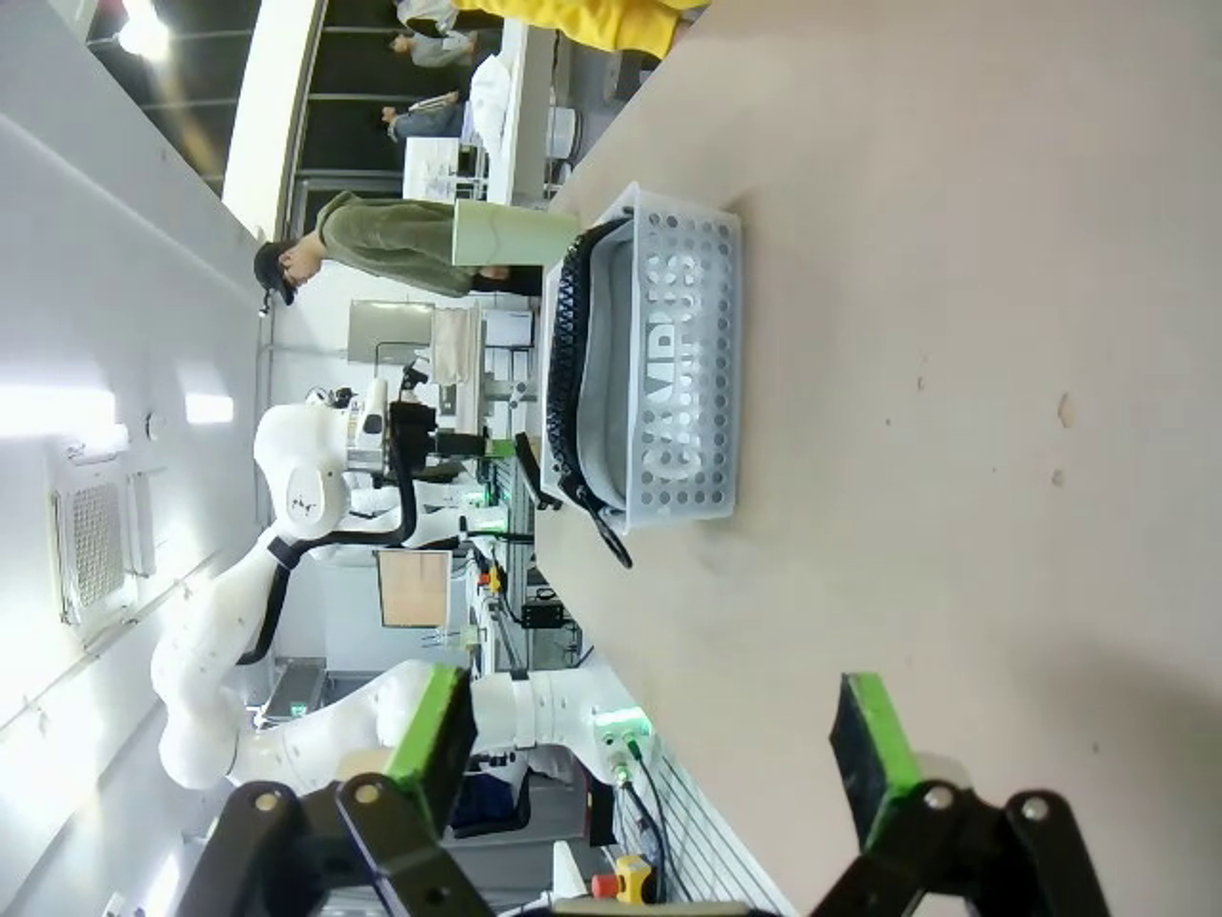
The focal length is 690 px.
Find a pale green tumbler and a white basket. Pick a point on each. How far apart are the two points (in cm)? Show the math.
Pale green tumbler: pixel (493, 234), depth ≈ 82.5 cm
White basket: pixel (673, 459), depth ≈ 42.8 cm
Difference in the image plane ≈ 34.6 cm
Depth difference = 82.5 − 42.8 = 39.7 cm
Distance = √(difference in the image plane² + depth difference²) = √(34.6² + 39.7²) = 52.7 cm
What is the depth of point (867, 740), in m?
0.110
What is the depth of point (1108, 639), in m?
0.171
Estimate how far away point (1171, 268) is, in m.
0.147
